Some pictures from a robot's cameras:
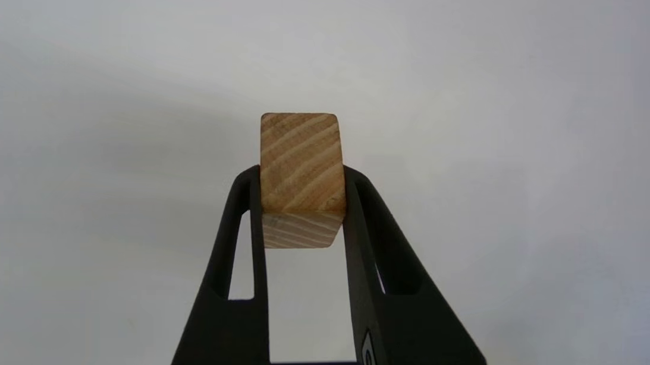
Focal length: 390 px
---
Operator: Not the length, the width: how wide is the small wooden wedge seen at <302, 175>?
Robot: approximately 2.6cm
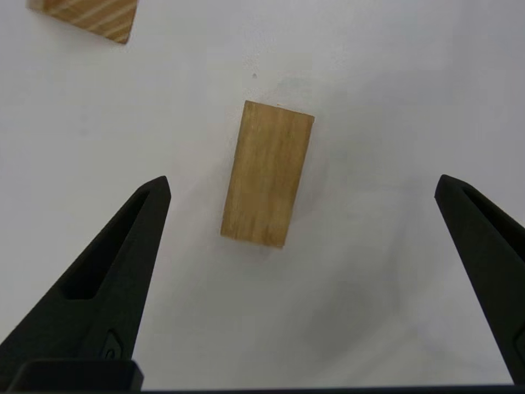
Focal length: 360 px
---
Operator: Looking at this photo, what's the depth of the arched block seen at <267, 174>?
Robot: approximately 15.4cm
